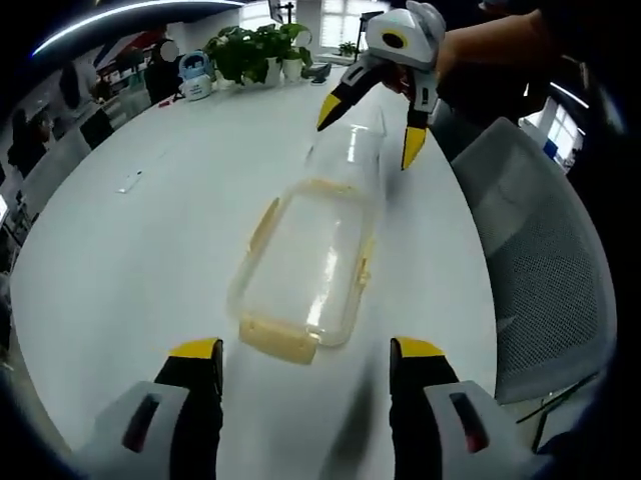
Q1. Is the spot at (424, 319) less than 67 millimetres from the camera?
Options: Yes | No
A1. No

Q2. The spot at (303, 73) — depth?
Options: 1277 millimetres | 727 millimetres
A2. 727 millimetres

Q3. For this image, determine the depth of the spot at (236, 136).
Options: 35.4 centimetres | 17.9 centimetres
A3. 35.4 centimetres

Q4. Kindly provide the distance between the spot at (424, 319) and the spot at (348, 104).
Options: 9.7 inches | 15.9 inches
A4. 9.7 inches

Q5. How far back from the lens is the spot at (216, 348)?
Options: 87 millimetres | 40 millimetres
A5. 87 millimetres

